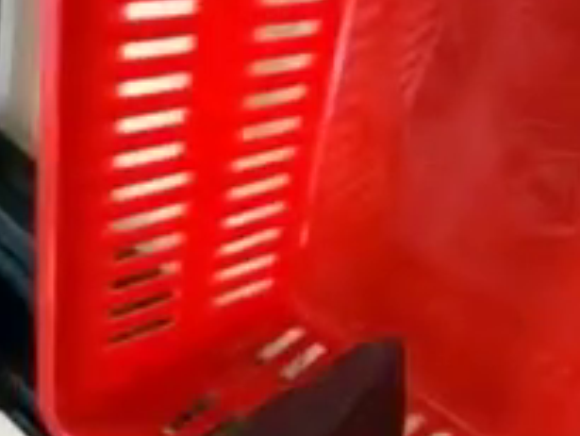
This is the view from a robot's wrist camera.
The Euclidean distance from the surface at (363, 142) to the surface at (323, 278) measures 39 mm.
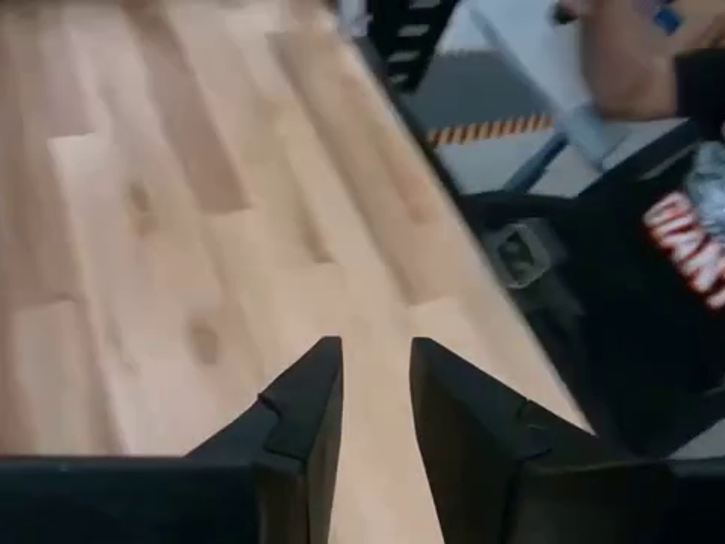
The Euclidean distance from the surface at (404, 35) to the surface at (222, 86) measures 366 mm.
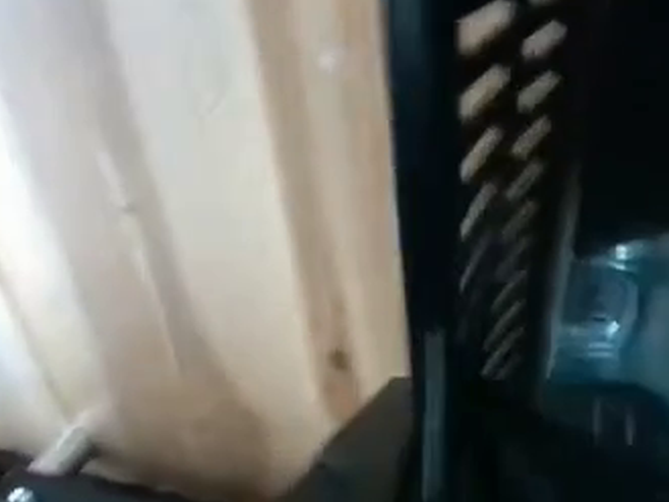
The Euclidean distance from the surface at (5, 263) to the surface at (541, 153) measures 166 mm.
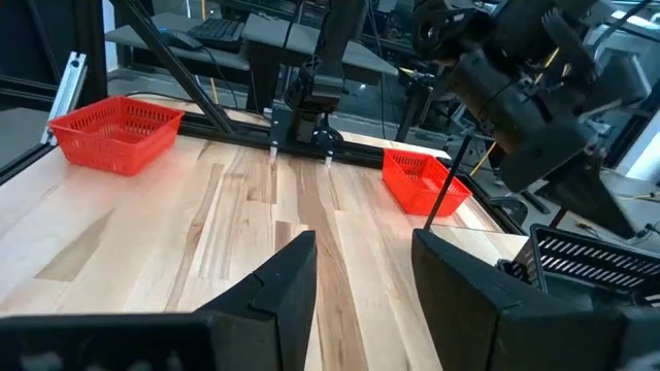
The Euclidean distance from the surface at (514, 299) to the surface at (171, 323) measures 58 mm.
